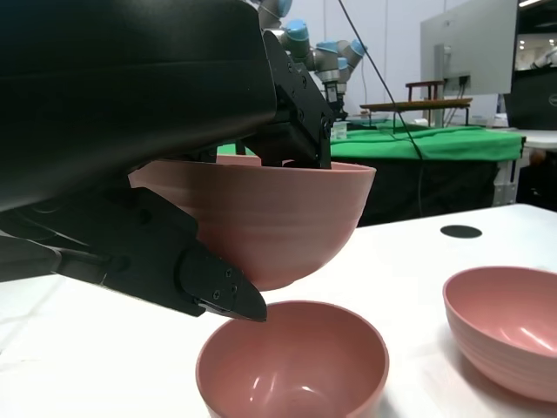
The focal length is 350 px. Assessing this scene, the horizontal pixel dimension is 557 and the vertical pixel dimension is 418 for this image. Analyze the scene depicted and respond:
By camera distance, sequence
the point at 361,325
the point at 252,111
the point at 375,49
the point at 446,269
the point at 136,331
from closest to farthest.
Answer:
1. the point at 252,111
2. the point at 361,325
3. the point at 136,331
4. the point at 446,269
5. the point at 375,49

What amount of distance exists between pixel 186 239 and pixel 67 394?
269 millimetres

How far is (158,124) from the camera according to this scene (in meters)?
0.07

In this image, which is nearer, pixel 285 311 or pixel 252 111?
pixel 252 111

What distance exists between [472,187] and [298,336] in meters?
0.89

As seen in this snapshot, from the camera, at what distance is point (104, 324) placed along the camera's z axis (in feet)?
1.23

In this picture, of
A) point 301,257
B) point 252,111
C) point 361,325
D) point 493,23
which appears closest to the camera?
point 252,111

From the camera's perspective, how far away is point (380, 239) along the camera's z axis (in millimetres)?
550

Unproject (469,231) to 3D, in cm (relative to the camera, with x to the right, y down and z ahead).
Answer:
(29.8, 3.5, 54.8)

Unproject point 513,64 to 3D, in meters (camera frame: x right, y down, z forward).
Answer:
(0.806, -0.506, 1.197)

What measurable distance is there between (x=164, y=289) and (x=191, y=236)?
1.7 centimetres

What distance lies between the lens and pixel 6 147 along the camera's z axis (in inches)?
1.96

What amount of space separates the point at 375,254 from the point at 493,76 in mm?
1160

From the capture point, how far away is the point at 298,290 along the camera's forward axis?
0.41 m

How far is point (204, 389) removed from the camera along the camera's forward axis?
0.20 m

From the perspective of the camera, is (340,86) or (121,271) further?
(340,86)

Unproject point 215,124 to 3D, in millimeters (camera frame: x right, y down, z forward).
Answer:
(-15, -18, 74)

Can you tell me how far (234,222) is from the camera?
0.395 feet

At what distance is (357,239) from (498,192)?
67.2 centimetres

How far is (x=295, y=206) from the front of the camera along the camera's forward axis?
0.12 metres

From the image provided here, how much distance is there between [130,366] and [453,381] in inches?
10.63

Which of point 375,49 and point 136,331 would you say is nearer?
point 136,331

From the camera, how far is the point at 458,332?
0.801ft
